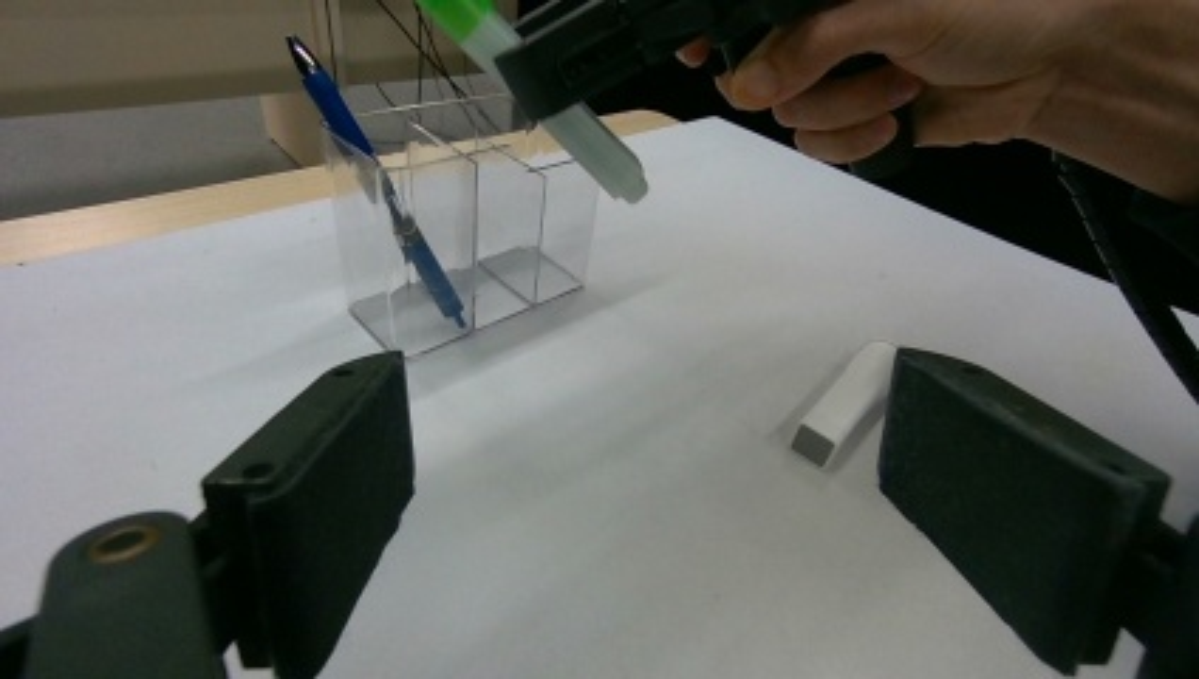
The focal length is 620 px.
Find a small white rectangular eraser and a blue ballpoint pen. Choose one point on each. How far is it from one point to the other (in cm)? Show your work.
Small white rectangular eraser: pixel (846, 405), depth ≈ 28.8 cm
Blue ballpoint pen: pixel (383, 182), depth ≈ 24.5 cm
Gap across the image ≈ 22.4 cm
Depth gap = 28.8 - 24.5 = 4.3 cm
Total distance = √(gap across the image² + depth gap²) = √(22.4² + 4.3²) = 22.8 cm
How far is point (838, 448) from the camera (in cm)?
27.1
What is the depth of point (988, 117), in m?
0.210
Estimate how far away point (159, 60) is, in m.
1.307
